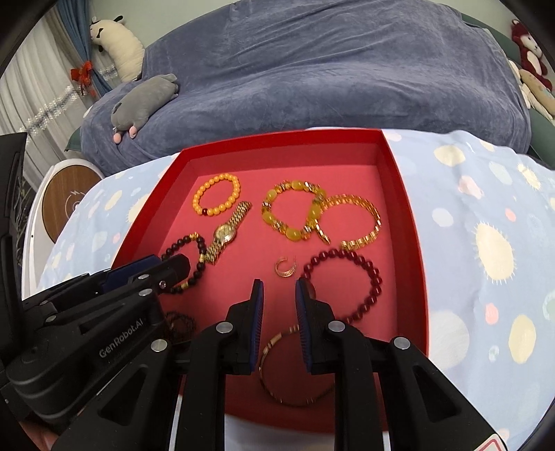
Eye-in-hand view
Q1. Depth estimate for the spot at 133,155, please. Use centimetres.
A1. Approx. 79.4 centimetres

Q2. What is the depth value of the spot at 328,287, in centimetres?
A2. Approx. 15.5 centimetres

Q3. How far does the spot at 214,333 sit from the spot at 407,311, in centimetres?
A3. Approx. 11.2 centimetres

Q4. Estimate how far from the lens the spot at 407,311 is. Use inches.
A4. Approx. 4.4 inches

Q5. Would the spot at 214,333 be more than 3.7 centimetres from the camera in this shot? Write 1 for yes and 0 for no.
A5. 1

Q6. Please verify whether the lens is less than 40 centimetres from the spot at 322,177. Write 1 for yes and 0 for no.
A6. 1

